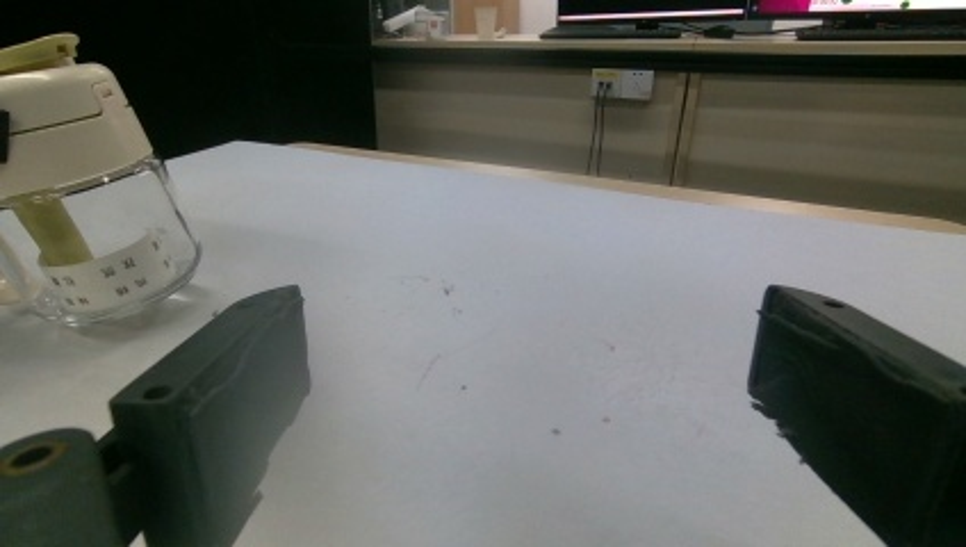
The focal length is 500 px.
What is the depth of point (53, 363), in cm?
24.5
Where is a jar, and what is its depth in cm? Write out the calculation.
Position in the image: (92, 215)
Opposite edges: (101, 67), (101, 320)
Size in pixels = 320 − 67 = 253 px
True size ≈ 12.5 cm
Distance from the camera = focal length × true size ÷ size in pixels = 500 × 12.5 ÷ 253 = 24.7 cm
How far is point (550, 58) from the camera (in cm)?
114.3
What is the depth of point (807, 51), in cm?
99.7
